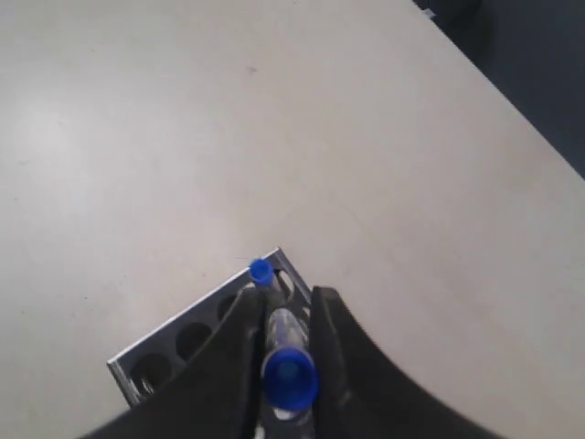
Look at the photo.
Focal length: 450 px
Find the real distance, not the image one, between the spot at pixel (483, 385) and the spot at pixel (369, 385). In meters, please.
0.301

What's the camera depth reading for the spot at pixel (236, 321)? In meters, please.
0.095

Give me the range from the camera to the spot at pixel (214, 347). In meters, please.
0.086

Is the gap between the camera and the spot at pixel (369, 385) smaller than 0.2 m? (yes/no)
yes

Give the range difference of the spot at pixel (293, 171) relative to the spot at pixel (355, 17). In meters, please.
-0.071

